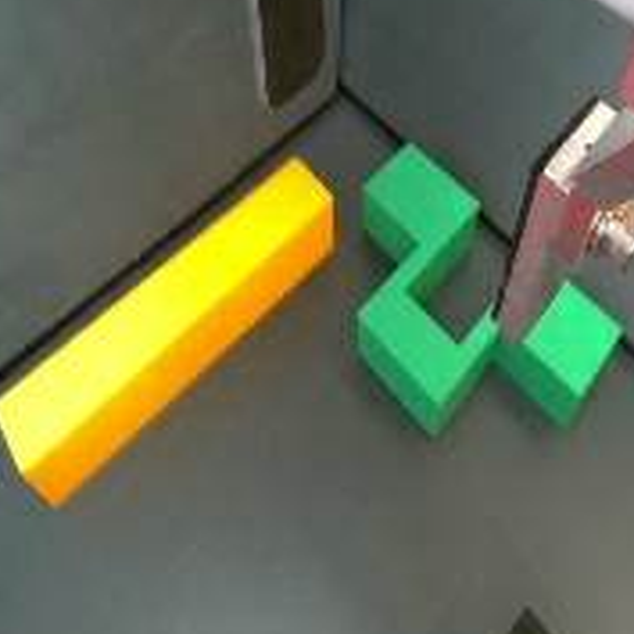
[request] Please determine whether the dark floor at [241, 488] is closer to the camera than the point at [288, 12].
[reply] No
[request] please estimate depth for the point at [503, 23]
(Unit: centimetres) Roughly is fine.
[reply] 34
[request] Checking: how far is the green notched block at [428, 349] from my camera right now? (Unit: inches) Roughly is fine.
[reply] 12
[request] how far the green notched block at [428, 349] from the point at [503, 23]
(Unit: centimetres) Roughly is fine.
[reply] 17
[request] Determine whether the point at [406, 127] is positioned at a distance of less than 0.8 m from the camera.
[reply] Yes
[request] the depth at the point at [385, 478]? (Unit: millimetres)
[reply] 303
